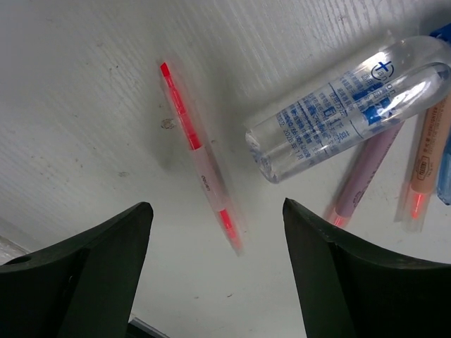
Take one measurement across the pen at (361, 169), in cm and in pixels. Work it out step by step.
Real span: about 1.2 cm
Edge pixels: (354, 166), (374, 176)
Span in pixels = sqrt((374 - 354)^2 + (176 - 166)^2) = 22 px
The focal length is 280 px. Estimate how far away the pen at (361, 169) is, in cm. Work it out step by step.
Depth = focal length * real span / span in pixels = 280 * 1.2 / 22 = 15.3 cm
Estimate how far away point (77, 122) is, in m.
0.148
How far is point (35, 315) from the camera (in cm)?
6.1
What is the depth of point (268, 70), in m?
0.134
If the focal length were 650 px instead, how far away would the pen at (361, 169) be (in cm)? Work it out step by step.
Depth = focal length * real span / span in pixels = 650 * 1.2 / 22 = 35.5 cm
